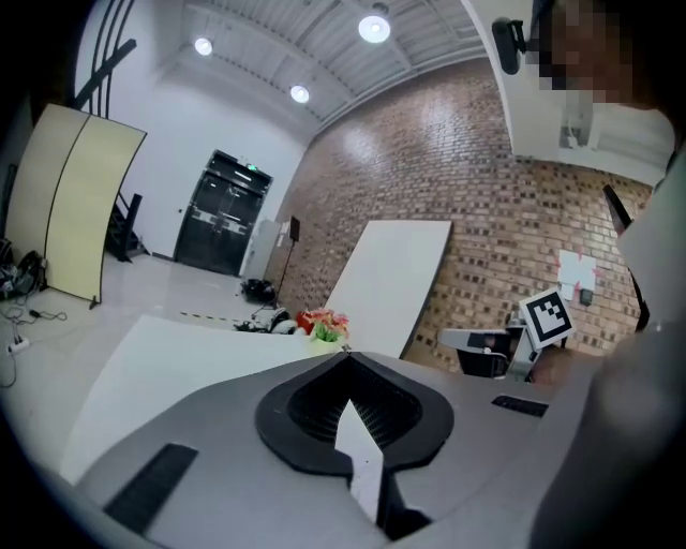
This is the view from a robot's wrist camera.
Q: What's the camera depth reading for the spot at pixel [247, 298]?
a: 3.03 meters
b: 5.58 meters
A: a
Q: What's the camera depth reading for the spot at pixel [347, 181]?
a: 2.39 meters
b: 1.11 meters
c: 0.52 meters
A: a
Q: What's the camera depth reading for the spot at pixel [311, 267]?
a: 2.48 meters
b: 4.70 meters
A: a
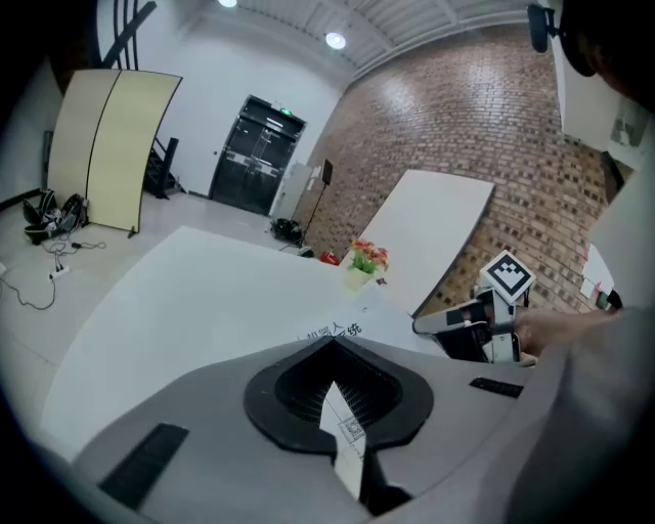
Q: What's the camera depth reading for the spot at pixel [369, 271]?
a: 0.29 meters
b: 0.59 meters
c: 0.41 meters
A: b
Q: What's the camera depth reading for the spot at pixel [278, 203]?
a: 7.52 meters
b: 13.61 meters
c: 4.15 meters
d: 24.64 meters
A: c
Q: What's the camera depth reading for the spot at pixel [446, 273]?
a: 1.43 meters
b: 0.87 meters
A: b
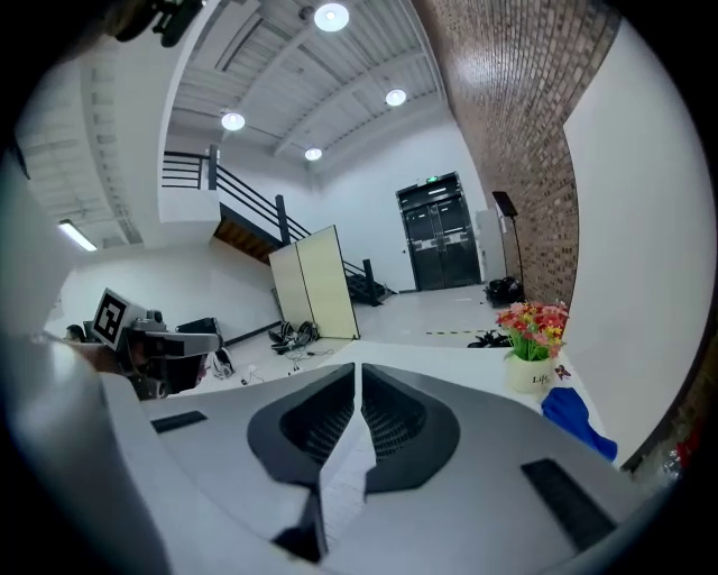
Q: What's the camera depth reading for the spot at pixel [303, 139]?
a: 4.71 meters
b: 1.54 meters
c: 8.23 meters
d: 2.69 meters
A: a
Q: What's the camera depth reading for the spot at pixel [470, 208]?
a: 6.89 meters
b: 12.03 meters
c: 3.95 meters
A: c
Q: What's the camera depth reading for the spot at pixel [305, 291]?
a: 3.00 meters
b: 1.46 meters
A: a
